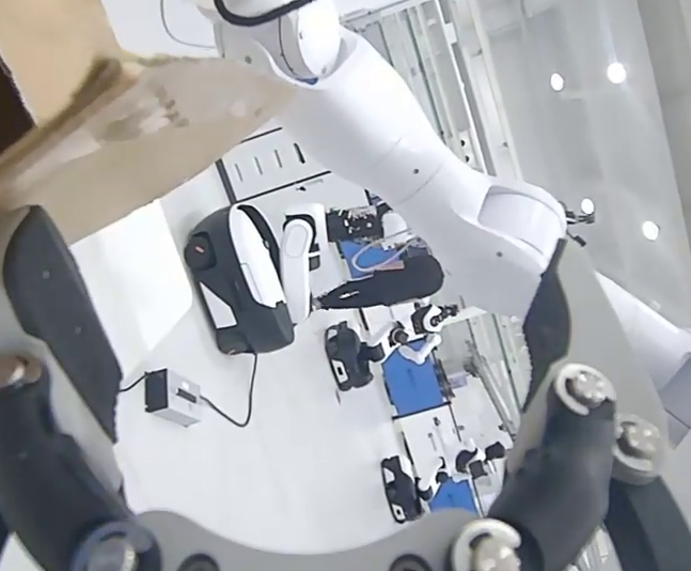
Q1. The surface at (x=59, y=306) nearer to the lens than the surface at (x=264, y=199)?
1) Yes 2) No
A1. 1) Yes

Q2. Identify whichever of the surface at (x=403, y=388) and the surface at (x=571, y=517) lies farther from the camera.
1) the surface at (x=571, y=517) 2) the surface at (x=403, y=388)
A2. 2) the surface at (x=403, y=388)

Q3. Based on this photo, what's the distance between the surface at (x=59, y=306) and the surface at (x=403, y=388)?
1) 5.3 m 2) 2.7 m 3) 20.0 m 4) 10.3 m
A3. 1) 5.3 m

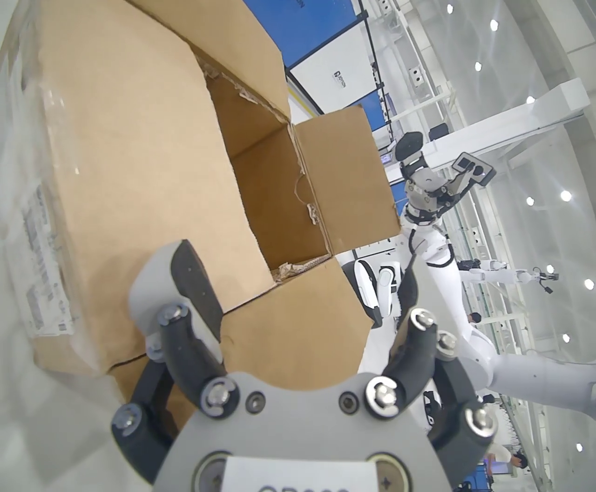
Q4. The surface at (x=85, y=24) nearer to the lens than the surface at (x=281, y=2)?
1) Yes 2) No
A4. 1) Yes

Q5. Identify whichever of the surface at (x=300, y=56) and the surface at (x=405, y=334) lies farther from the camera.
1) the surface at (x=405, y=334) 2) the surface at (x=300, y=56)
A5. 2) the surface at (x=300, y=56)

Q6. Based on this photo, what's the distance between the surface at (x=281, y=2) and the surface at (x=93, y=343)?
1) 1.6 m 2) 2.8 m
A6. 2) 2.8 m

